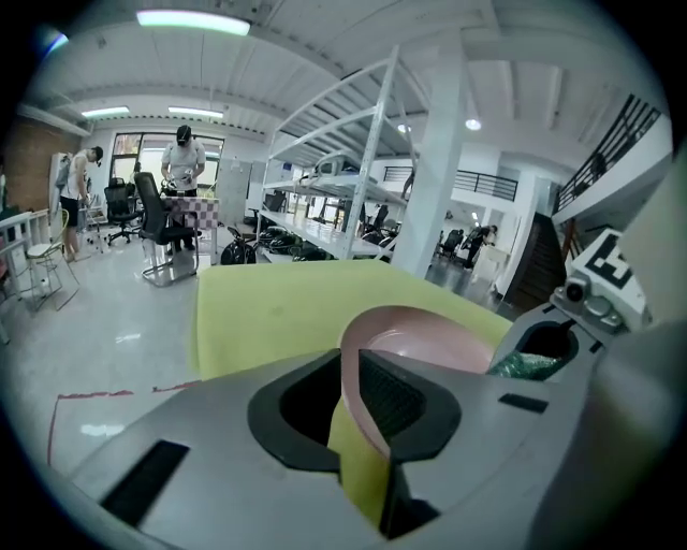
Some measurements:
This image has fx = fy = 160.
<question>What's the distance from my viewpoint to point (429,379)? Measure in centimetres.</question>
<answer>6.2</answer>
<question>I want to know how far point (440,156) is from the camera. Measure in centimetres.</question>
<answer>86.2</answer>
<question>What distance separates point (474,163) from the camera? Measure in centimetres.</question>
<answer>441.0</answer>
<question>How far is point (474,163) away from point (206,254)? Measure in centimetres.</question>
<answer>821.5</answer>
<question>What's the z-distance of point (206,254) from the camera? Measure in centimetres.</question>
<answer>201.4</answer>
